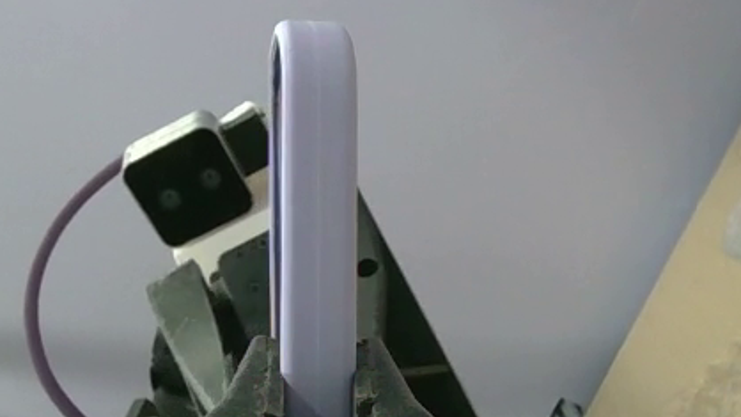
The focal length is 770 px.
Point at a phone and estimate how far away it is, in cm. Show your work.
Location: (312, 59)
Endpoints: (279, 354), (355, 354)
Apparent size = 355 − 279 = 76 px
True size ≈ 1.0 cm
Distance from the camera = focal length × true size / apparent size = 770 × 1.0 / 76 = 10.1 cm
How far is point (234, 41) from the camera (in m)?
0.721
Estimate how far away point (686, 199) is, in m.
0.734
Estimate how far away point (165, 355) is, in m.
0.368
